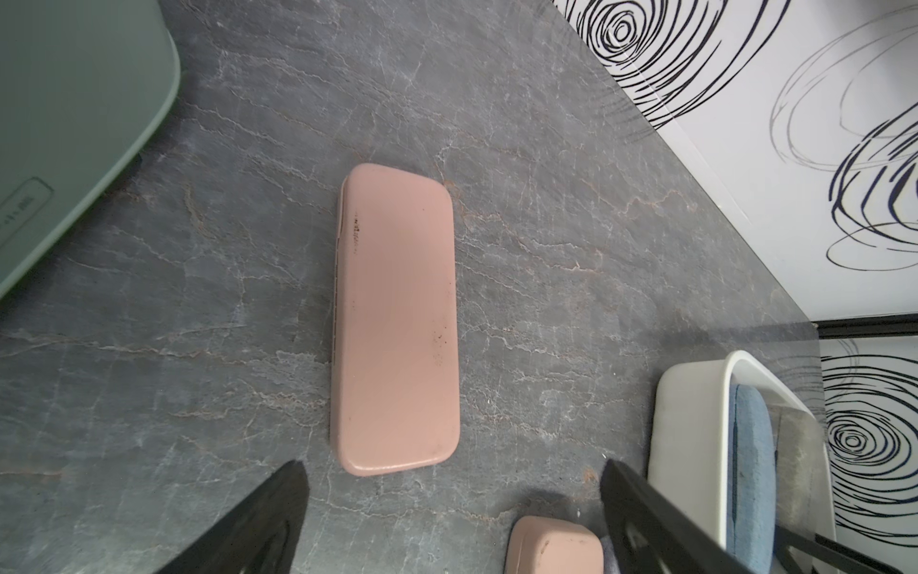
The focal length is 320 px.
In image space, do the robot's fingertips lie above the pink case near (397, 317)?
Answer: no
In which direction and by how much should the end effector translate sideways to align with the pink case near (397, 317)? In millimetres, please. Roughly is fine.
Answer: 33 to the left
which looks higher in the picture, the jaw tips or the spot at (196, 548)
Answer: the jaw tips
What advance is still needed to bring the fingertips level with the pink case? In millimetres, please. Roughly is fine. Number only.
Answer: 94
